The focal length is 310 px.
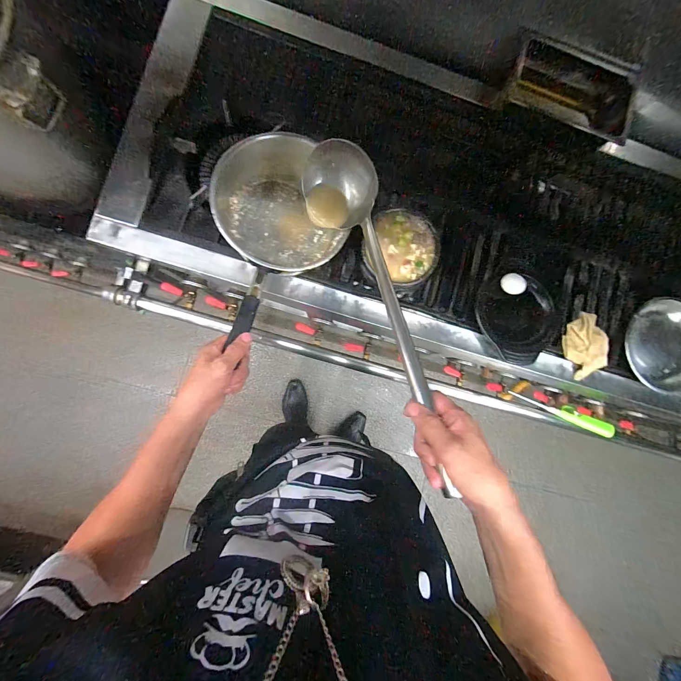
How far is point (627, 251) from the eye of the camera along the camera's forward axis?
69.2 cm

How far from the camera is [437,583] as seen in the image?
0.288 metres

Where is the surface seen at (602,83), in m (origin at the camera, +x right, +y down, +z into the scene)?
(0.525, -0.515, 0.623)

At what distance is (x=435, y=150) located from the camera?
0.688 meters

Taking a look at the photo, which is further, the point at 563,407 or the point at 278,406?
the point at 278,406

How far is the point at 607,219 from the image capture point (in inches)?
26.61

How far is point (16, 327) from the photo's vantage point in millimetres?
1290

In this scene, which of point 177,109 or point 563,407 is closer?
point 177,109

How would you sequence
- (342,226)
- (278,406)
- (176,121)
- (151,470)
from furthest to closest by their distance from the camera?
(278,406) > (176,121) > (342,226) > (151,470)

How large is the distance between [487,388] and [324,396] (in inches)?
30.59

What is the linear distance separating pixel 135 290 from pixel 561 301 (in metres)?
0.918

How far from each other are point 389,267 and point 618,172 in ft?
1.834

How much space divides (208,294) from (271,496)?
498mm

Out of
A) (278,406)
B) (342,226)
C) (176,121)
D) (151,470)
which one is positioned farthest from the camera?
(278,406)

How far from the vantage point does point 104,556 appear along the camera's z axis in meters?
0.344

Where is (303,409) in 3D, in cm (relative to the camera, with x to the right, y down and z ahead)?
(-16.5, 30.4, 137.0)

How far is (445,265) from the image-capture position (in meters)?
0.672

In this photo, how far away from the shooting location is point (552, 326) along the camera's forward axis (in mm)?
676

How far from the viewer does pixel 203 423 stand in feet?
1.432

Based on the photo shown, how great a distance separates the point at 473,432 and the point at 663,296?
0.690 m

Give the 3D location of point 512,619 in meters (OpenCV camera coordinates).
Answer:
(0.181, 0.295, 0.328)

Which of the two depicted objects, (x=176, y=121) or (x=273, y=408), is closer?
(x=176, y=121)

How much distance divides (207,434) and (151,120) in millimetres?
1095
